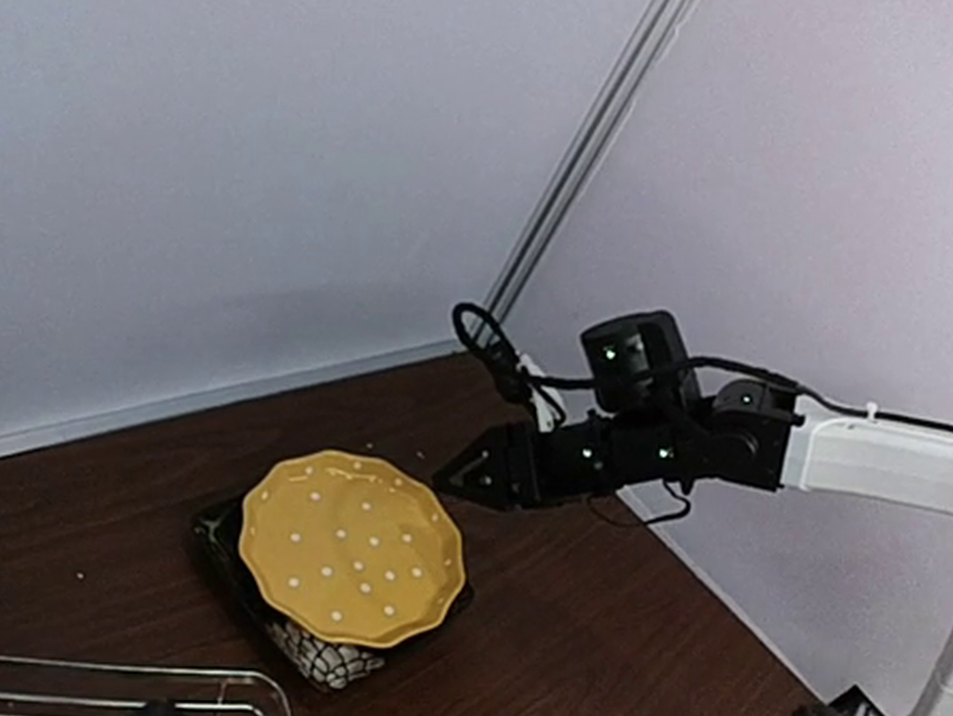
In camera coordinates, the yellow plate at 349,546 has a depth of 59.1 centimeters.
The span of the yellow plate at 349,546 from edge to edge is 18.9 centimeters.
